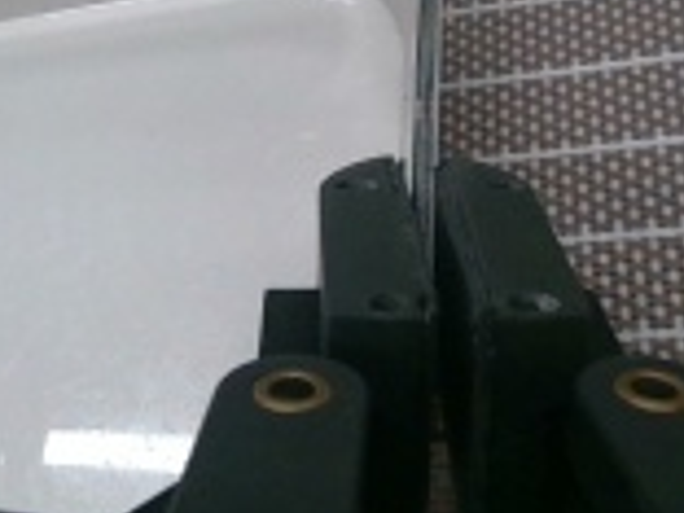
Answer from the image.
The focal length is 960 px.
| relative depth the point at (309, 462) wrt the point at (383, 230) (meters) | -0.025 |
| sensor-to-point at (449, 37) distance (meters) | 0.134 |
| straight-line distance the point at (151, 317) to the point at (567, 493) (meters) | 0.062 |
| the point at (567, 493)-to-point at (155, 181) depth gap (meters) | 0.060 |
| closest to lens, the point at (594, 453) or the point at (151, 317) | point at (594, 453) |
